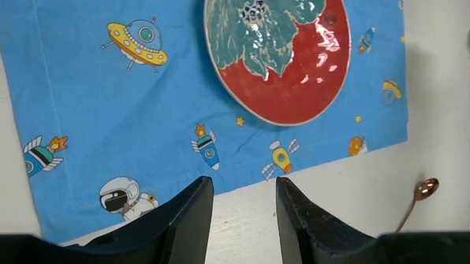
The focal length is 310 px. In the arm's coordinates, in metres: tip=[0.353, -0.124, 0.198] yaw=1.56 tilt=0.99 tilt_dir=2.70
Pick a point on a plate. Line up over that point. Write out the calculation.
Plate: at (277, 31)
Going straight down, the gripper lands at: (149, 162)
Error right in the image ≈ 0.150 m
Error up in the image ≈ 0.154 m
Image right, in the arm's axes = (cos(yaw), sin(yaw)) = (cos(1.56), sin(1.56)) = (0.011, 1.000)
Image up, in the arm's axes = (-sin(yaw), cos(yaw)) = (-1.000, 0.011)
Move = error right · image right + error up · image up = 0.150 · (0.011, 1.000) + 0.154 · (-1.000, 0.011) = (-0.152, 0.152) m
New position = tip + move = (0.353, -0.124) + (-0.152, 0.152) = (0.201, 0.028) m
Distance to move = √((-0.152)² + 0.152²) = 0.215 m
Lined up before the move (within 0.02 m)? 0.215 ≥ 0.02, so no
